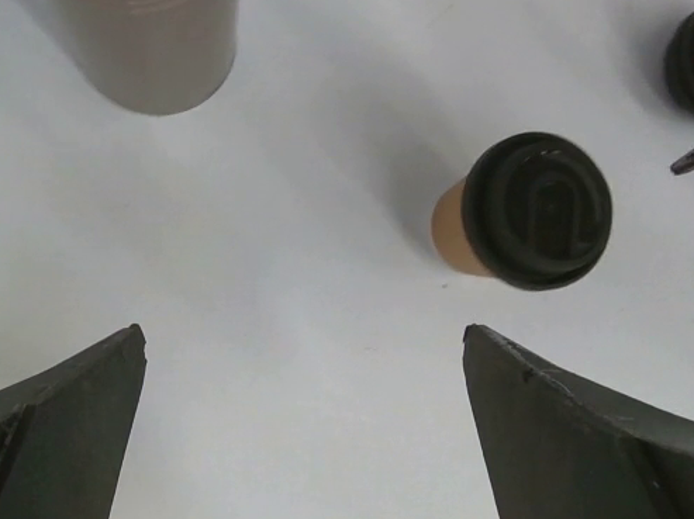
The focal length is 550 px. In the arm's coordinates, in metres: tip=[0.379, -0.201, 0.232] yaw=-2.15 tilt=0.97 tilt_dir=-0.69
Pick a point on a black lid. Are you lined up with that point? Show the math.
Black lid: pixel (535, 201)
Spot straight below the gripper: (253, 327)
Error right in the image ≈ 0.144 m
Error up in the image ≈ 0.067 m
Image right, in the arm's axes = (cos(yaw), sin(yaw)) = (cos(-2.15), sin(-2.15)) = (-0.547, -0.837)
Image up, in the arm's axes = (-sin(yaw), cos(yaw)) = (0.837, -0.547)
Move = error right · image right + error up · image up = 0.144 · (-0.547, -0.837) + 0.067 · (0.837, -0.547) = (-0.023, -0.157) m
Target = tip + move = (0.379, -0.201) + (-0.023, -0.157) = (0.356, -0.358) m
Distance to move = √((-0.023)² + (-0.157)²) = 0.159 m
Lined up (within 0.02 m)? 0.159 ≥ 0.02, so no
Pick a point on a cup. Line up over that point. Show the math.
Cup: pixel (154, 42)
Spot straight below the gripper: (253, 327)
Error right in the image ≈ -0.054 m
Error up in the image ≈ 0.137 m
Image right, in the arm's axes = (cos(yaw), sin(yaw)) = (cos(-2.15), sin(-2.15)) = (-0.547, -0.837)
Image up, in the arm's axes = (-sin(yaw), cos(yaw)) = (0.837, -0.547)
Move = error right · image right + error up · image up = -0.054 · (-0.547, -0.837) + 0.137 · (0.837, -0.547) = (0.144, -0.030) m
Target = tip + move = (0.379, -0.201) + (0.144, -0.030) = (0.523, -0.231) m
Distance to move = √(0.144² + (-0.030)²) = 0.147 m
Already lined up (within 0.02 m)? 0.147 ≥ 0.02, so no
